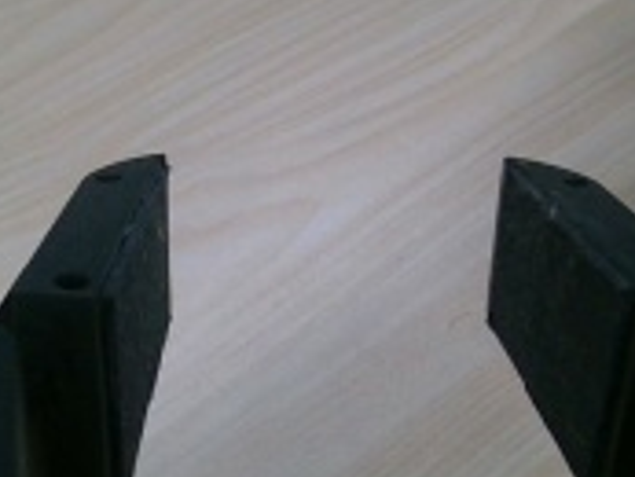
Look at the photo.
- what depth is the point at (585, 332) at
A: 2 cm
B: 1 cm
C: 5 cm
D: 9 cm
- D
- Compute the norm of the vector from the point at (585, 332) to the point at (269, 225).
A: 53 cm
B: 30 cm
C: 17 cm
- C
- Could you tell me how far apart the point at (192, 1) and the point at (313, 387) really are?
A: 17 cm
B: 58 cm
C: 9 cm
D: 31 cm
- A
- Between the point at (148, 148) and the point at (181, 192), what's the distance?
A: 1 cm
B: 4 cm
C: 2 cm
- C
